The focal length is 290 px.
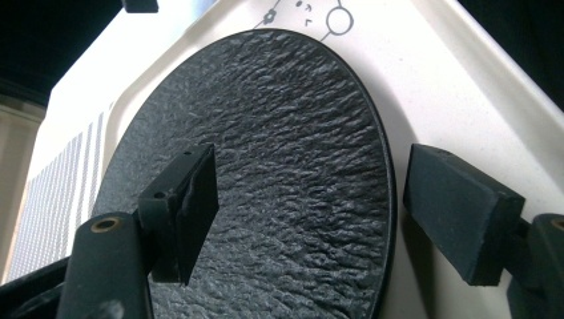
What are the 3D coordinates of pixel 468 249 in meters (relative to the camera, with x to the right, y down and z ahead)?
(0.044, 0.021, 0.068)

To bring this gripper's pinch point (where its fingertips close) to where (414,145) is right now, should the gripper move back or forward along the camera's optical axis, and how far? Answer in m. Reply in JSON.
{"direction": "back", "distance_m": 0.022}

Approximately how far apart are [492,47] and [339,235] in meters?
0.09

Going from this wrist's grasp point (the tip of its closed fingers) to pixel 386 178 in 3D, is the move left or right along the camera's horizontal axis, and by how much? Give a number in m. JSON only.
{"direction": "right", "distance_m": 0.022}

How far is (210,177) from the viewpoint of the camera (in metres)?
0.09

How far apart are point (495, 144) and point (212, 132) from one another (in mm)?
138

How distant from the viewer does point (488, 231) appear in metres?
0.06

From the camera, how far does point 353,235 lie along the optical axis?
0.10m

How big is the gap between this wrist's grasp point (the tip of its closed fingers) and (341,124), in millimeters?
22

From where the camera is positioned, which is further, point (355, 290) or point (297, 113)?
point (297, 113)

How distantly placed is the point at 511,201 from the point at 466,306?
5.1 cm

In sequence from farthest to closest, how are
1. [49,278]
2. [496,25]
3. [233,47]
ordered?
[233,47]
[496,25]
[49,278]

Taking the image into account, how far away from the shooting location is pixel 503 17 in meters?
0.11

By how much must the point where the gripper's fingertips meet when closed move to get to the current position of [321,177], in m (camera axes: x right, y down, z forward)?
(0.006, 0.005, 0.008)

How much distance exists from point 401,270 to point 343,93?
0.07 m

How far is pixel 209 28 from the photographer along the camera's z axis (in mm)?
233

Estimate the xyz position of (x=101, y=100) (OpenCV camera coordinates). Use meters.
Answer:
(-0.211, -0.070, 0.336)

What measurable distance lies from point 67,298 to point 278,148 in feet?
0.34

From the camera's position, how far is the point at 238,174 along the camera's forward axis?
0.15 metres

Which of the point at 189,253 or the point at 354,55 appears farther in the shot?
the point at 354,55

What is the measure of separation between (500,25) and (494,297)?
3.83 inches

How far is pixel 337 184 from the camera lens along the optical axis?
4.46 inches

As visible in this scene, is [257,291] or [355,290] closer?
[355,290]

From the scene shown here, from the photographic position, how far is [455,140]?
0.356ft

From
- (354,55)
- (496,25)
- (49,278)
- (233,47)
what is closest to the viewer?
(49,278)

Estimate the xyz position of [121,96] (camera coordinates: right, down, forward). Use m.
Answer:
(-0.153, -0.060, 0.273)

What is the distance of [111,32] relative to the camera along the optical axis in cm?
38.5
